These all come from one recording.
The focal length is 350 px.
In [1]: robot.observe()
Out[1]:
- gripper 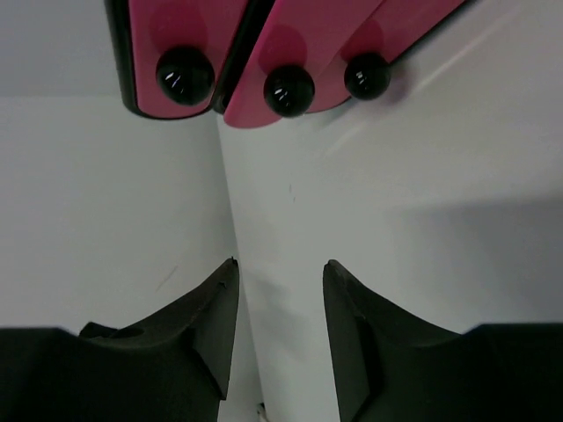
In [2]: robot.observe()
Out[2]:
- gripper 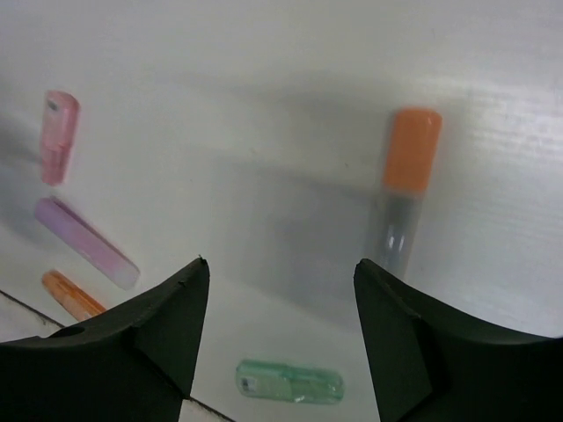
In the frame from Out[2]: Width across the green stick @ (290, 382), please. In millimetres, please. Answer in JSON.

{"result_mm": 27}

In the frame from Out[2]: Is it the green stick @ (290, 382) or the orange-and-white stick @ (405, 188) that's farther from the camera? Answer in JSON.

{"result": "green stick"}

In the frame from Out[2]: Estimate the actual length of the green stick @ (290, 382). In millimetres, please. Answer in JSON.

{"result_mm": 83}

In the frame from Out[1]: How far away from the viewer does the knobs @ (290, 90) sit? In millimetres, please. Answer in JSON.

{"result_mm": 197}

